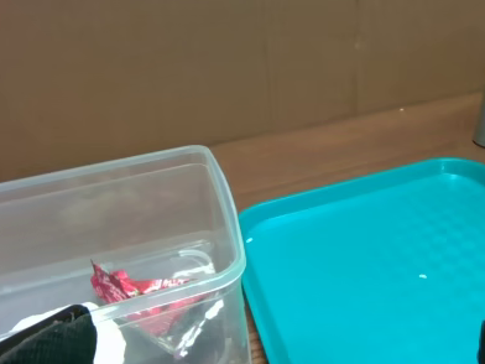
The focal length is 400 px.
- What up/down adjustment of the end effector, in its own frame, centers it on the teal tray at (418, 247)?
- 5.6 in down
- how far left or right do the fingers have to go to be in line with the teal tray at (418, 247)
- 4.8 in right
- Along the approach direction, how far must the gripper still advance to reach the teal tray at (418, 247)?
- 9.4 in
